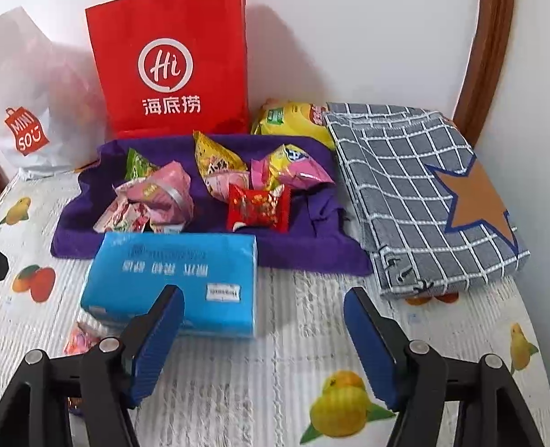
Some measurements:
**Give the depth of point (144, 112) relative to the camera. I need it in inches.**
14.7 in

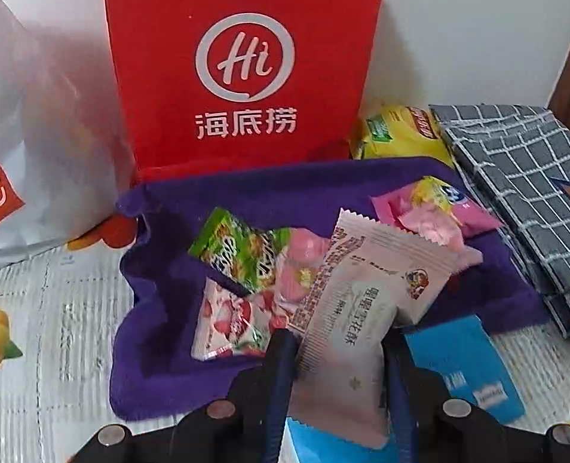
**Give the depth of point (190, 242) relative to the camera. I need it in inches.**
13.5 in

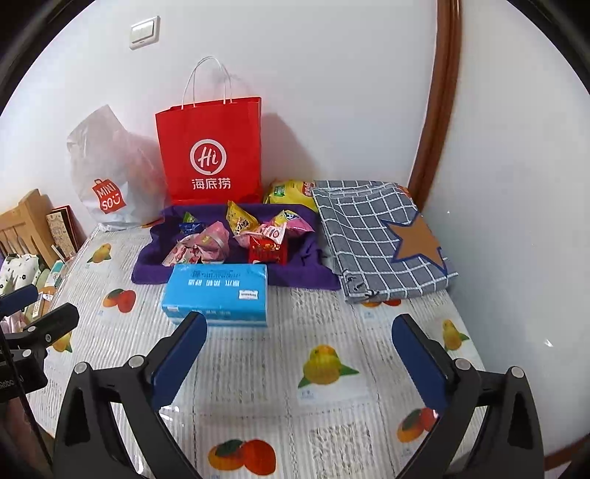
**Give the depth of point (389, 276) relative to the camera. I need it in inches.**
15.3 in

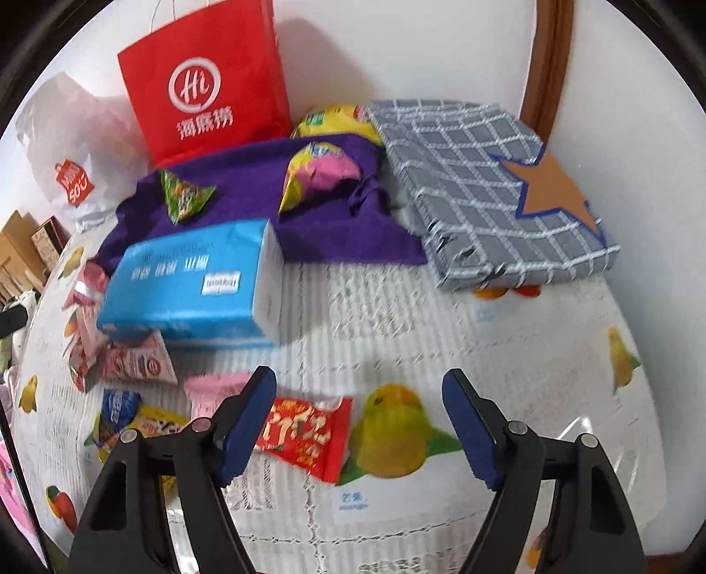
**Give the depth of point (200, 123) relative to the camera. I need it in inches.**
10.9 in

